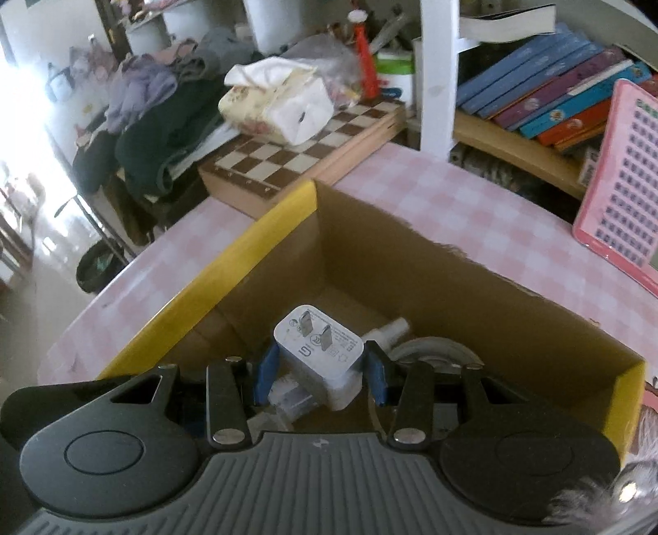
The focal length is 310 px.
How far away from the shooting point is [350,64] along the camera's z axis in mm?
391

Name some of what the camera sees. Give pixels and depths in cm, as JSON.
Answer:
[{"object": "tissue pack", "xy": [279, 98], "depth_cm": 30.8}, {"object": "wooden chessboard", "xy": [304, 152], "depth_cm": 34.1}, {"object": "white plug charger", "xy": [318, 356], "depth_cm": 12.5}, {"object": "tape roll", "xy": [432, 353], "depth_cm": 18.7}, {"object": "yellow cardboard box", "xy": [230, 271], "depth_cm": 17.1}, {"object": "pink checked cloth", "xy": [452, 197], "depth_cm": 33.5}]

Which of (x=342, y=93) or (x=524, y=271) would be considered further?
(x=342, y=93)

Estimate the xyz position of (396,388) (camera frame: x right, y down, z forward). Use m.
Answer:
(0.024, 0.037, 0.091)

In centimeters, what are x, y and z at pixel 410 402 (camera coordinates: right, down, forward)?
(2.3, 3.2, 7.0)

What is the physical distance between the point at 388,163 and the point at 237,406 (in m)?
0.384

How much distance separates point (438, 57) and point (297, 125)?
0.634 ft

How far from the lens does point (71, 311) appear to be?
116.2 centimetres

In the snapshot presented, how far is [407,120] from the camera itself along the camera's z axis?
1.442ft

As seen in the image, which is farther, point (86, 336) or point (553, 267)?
point (86, 336)

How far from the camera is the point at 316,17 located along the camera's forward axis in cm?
55.4

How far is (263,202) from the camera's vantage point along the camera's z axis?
1.012ft

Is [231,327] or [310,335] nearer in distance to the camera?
[310,335]

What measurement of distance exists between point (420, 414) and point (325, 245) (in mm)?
180

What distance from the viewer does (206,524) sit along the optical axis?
33 mm

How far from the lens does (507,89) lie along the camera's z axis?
307 mm

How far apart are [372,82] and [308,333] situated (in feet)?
1.347

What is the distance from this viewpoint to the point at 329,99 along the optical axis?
351mm
